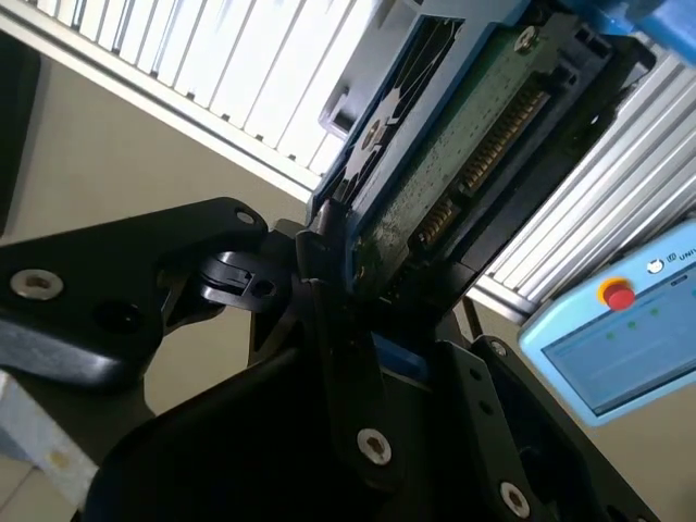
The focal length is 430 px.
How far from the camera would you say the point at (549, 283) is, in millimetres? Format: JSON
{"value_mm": 528}
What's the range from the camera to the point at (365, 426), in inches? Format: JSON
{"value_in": 2.8}
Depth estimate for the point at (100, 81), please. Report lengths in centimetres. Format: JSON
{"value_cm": 44.6}
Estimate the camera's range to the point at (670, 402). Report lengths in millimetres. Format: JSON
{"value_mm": 1752}
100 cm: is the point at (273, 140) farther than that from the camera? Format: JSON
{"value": false}
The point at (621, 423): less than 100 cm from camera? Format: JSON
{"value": false}
